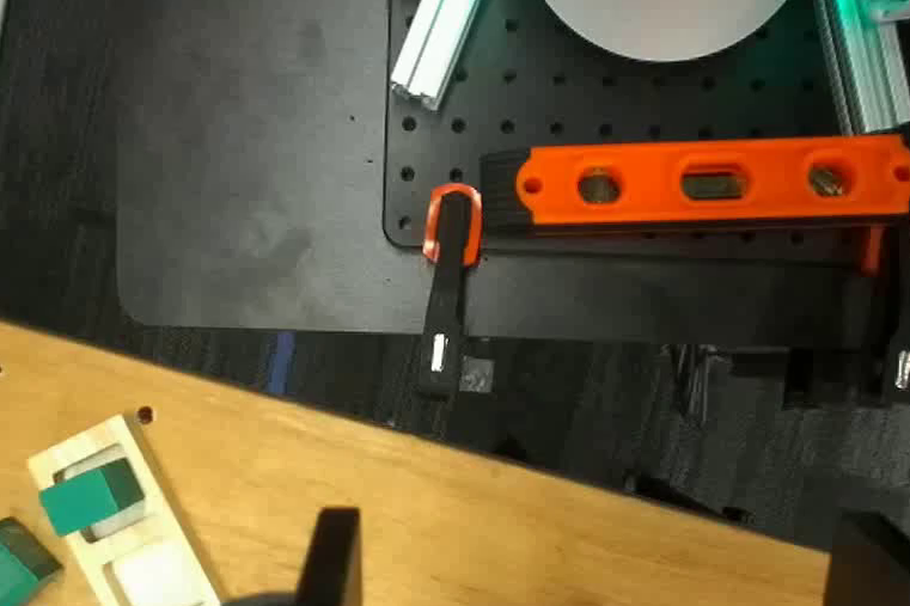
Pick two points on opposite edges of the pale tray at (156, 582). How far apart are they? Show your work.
Real size ≈ 5.6 cm
Edges: (80, 568), (177, 520)
Size in the image = sqrt((177 - 80)^2 + (568 - 520)^2) = 108 px
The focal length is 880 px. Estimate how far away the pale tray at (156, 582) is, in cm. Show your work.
Distance = focal length * real size / size in the image = 880 * 5.6 / 108 = 45.6 cm
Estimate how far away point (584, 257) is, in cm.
43.6
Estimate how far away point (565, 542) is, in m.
0.443
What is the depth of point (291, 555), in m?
0.449
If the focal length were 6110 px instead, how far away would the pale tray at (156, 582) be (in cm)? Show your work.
Distance = focal length * real size / size in the image = 6110 * 5.6 / 108 = 316.8 cm
